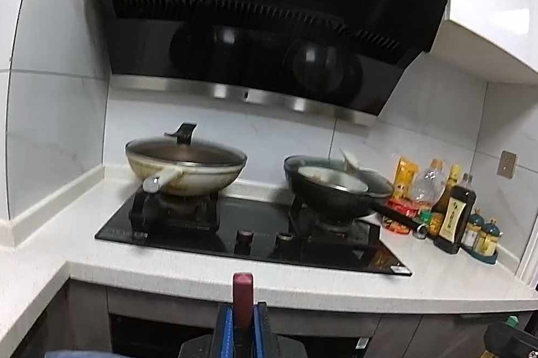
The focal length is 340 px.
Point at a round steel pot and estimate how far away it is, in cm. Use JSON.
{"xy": [176, 164], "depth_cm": 73.1}
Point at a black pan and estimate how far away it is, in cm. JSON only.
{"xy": [336, 196], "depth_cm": 79.8}
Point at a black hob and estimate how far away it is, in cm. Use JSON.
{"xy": [221, 226], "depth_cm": 86.0}
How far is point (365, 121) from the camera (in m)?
1.040
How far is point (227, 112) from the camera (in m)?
1.070
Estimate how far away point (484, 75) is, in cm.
96.2
